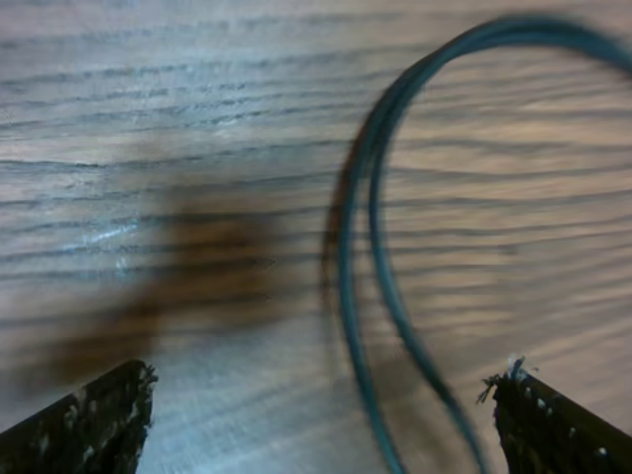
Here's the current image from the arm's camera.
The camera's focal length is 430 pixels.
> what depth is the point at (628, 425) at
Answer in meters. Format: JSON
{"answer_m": 0.160}
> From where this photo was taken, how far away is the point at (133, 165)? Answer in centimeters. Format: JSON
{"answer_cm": 10.6}
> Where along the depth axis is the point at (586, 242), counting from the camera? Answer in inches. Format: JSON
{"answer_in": 5.7}
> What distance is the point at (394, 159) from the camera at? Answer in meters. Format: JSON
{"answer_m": 0.124}
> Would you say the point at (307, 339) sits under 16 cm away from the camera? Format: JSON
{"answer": true}
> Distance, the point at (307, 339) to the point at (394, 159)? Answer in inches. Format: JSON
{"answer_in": 2.3}
